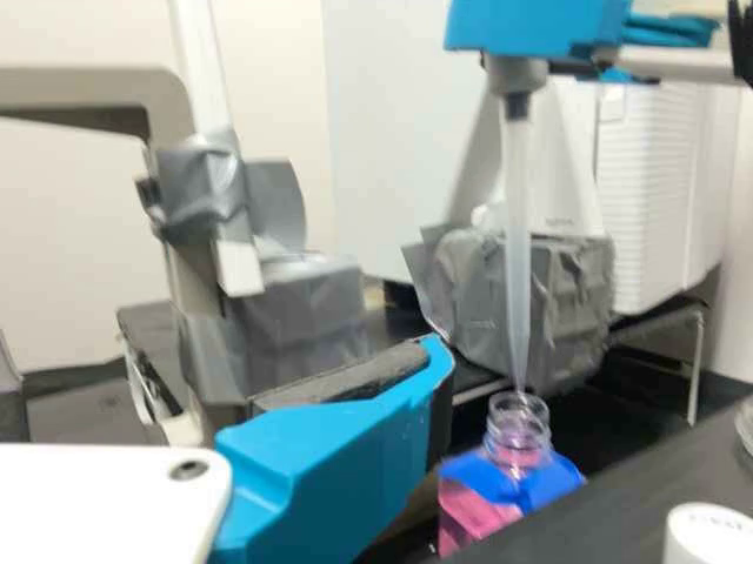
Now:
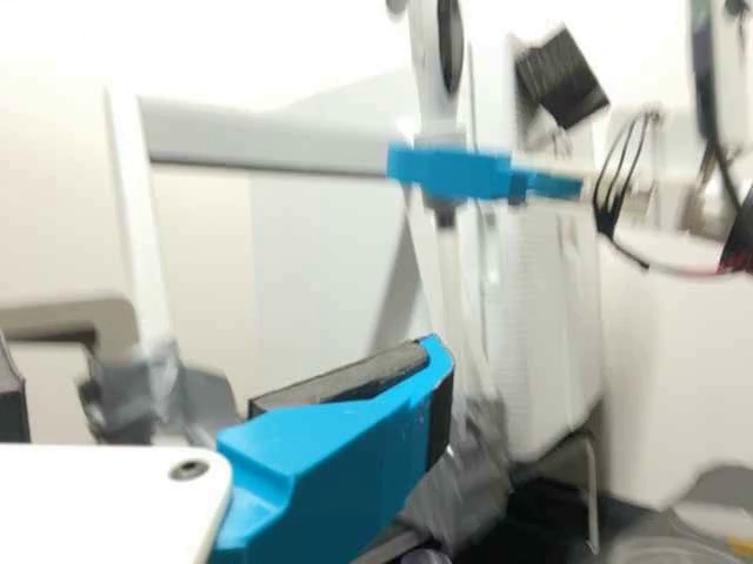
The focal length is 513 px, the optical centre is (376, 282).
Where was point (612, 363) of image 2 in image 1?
[740, 228]
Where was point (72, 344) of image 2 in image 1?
[125, 136]
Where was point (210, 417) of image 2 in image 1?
[275, 219]
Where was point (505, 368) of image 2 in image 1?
[617, 210]
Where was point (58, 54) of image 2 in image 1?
out of view
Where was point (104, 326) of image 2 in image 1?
[156, 111]
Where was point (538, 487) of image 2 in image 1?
[631, 359]
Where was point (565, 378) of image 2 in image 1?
[686, 232]
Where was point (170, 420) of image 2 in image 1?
[233, 220]
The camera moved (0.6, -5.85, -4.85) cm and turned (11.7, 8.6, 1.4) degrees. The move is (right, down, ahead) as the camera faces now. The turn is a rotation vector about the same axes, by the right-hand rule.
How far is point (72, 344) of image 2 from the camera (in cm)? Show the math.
Same point in image 1: (125, 136)
Lens distortion: small
With the camera's turn undone = (125, 136) rotated by (-11.7, -8.6, -1.4) degrees = (30, 244)
Parallax in y = 244 − 344 = -100 px
Pixels from centre = 244 − 282 = -38 px
Depth = (focal length × move down − pixels from centre × move ahead) ÷ parallax = (513 × (-5.85) − (-38) × (-4.85)) ÷ (-100) = (-3001.05 − 184.3) ÷ (-100) = -3185.35 ÷ (-100) = 31.9 cm
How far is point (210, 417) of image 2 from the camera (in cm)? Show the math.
Same point in image 1: (275, 219)
Lens distortion: small
With the camera's turn undone = (275, 219) rotated by (-11.7, -8.6, -1.4) degrees = (192, 327)
Parallax in y = 327 − 417 = -90 px
Pixels from centre = 327 − 282 = 45 px
Depth = (focal length × move down − pixels from centre × move ahead) ÷ parallax = (513 × (-5.85) − 45 × (-4.85)) ÷ (-90) = (-3001.05 − (-218.25)) ÷ (-90) = -2782.8 ÷ (-90) = 30.9 cm
